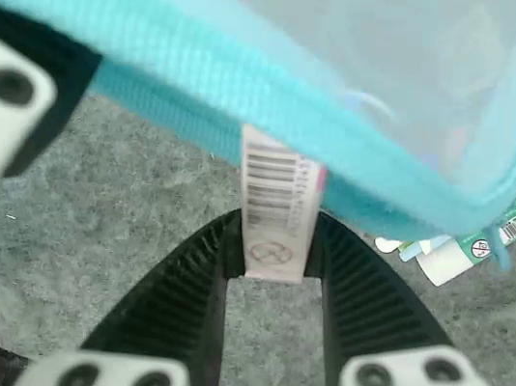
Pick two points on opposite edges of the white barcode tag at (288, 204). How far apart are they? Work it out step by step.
Real size ≈ 1.9 cm
Endpoints: (241, 203), (319, 205)
Size in pixels = √((319 − 241)² + (205 − 203)²) = 78 px
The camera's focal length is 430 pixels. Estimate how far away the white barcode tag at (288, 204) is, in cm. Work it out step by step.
Depth = focal length × real size ÷ size in pixels = 430 × 1.9 ÷ 78 = 10.5 cm
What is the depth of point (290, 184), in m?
0.099
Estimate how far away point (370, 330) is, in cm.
8.8
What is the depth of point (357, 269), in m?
0.106
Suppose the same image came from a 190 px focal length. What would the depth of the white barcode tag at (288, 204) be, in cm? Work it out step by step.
Depth = focal length × real size ÷ size in pixels = 190 × 1.9 ÷ 78 = 4.6 cm
